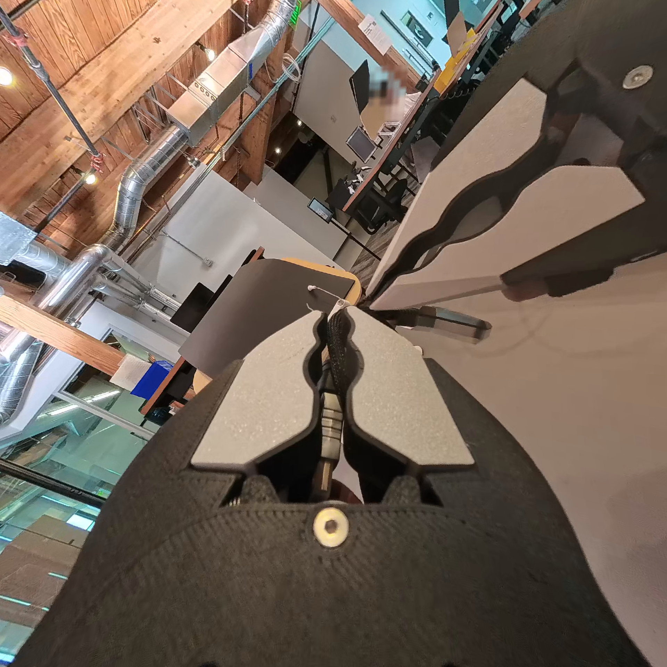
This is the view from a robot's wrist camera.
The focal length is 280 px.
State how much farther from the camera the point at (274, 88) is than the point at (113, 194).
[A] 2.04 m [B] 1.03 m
B

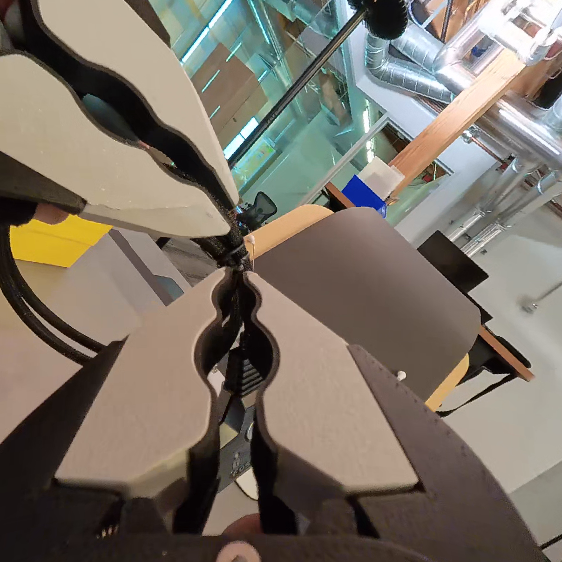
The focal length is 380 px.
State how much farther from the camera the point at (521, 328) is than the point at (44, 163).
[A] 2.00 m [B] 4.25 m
B

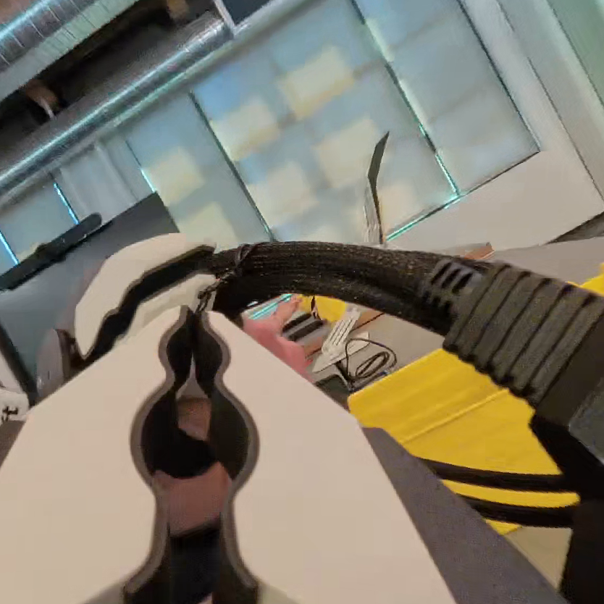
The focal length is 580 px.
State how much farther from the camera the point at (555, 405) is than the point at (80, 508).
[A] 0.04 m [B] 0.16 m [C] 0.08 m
A

